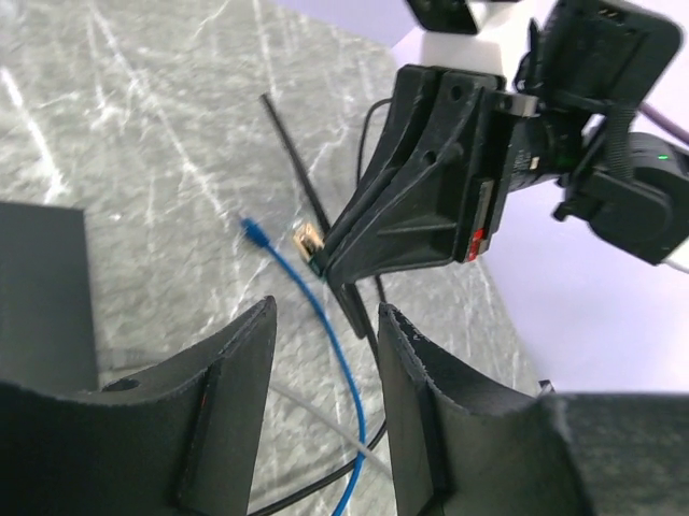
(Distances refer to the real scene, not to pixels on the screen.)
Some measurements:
Question: I'd like to know the distance between the spot at <310, 212> and the spot at <564, 354>.
Answer: 21.4 inches.

Question: I'd like to know the distance between the spot at <205, 120> and the spot at <301, 300>.
Answer: 8.0 inches.

Question: I'd like to know the distance between the spot at <595, 155> and the spot at <253, 271>.
Answer: 11.3 inches.

Question: Is it the case that the spot at <310, 212> is closer to the camera than the spot at <564, 354>?
Answer: Yes.

Question: Okay, the spot at <205, 120> versus the spot at <187, 302>: which one's closer to the camera?
Answer: The spot at <187, 302>.

Question: Please tell me the depth of the spot at <253, 271> as seen from the camera.
Answer: 15.5 inches.

